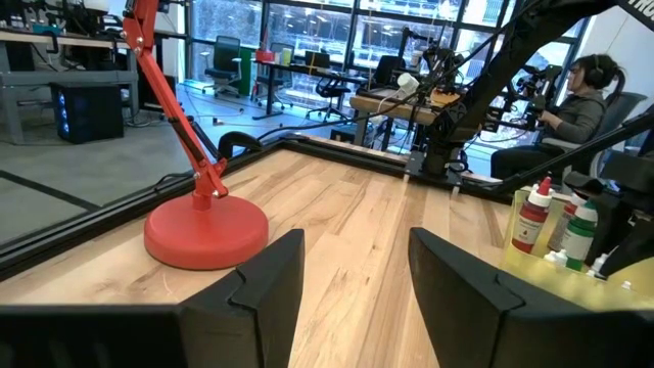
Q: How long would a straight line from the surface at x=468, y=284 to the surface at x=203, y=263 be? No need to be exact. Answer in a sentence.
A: The segment joining the surface at x=468, y=284 and the surface at x=203, y=263 has a length of 0.33 m.
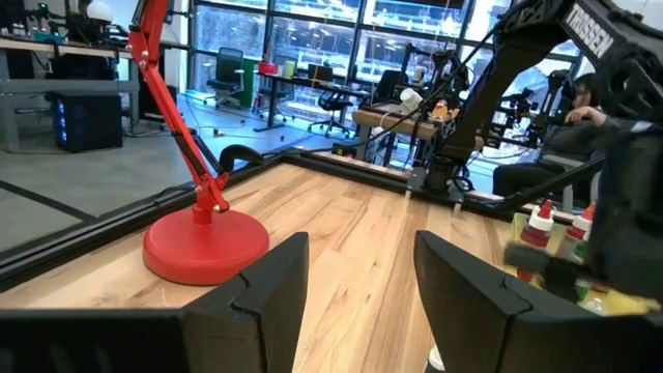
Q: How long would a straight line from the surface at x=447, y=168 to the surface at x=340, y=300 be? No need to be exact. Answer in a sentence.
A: The segment joining the surface at x=447, y=168 and the surface at x=340, y=300 has a length of 0.45 m.
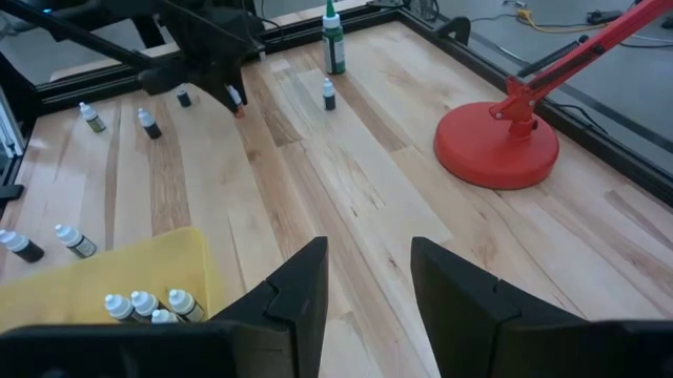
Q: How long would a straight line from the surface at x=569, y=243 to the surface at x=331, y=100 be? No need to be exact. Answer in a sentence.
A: The segment joining the surface at x=569, y=243 and the surface at x=331, y=100 has a length of 0.37 m.
